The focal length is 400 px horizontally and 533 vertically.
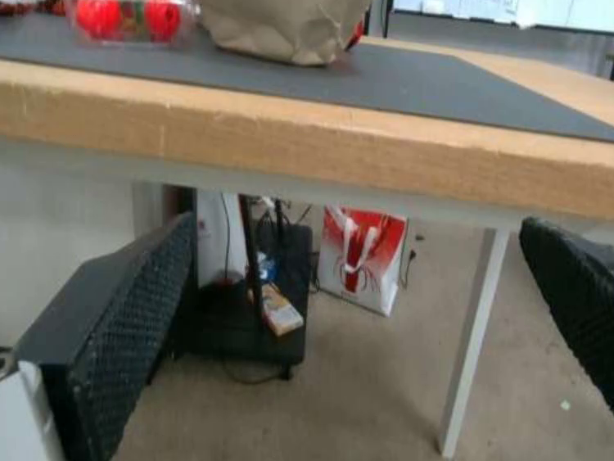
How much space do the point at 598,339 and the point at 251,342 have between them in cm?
109.4

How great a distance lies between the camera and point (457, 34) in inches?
103.08

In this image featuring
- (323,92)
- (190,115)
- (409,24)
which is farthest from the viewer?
(409,24)

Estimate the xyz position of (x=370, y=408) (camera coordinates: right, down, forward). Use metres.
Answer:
(0.175, 0.364, 1.097)

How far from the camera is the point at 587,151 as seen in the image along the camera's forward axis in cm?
19.2

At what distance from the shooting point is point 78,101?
0.18m

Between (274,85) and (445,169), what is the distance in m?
0.10

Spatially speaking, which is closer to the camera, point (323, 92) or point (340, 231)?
point (323, 92)

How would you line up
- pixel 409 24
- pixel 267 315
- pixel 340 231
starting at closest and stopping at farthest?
1. pixel 267 315
2. pixel 340 231
3. pixel 409 24

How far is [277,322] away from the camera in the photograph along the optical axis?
1.17 meters

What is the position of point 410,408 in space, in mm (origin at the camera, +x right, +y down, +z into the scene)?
(289, 370, 1109)

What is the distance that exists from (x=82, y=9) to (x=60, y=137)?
0.13 m

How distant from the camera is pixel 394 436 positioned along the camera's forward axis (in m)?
1.03

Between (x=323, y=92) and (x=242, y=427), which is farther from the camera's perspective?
(x=242, y=427)

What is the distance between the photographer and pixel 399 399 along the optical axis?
1126 millimetres

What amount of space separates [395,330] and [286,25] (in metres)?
1.20

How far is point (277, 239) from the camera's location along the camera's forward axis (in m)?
1.56

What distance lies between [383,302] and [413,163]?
1263mm

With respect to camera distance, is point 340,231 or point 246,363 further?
point 340,231

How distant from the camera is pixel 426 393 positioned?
1.15m

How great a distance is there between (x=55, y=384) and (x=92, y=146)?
5.60 inches

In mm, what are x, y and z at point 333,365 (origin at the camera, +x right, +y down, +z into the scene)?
(81, 304, 1205)

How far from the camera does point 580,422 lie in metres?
1.12
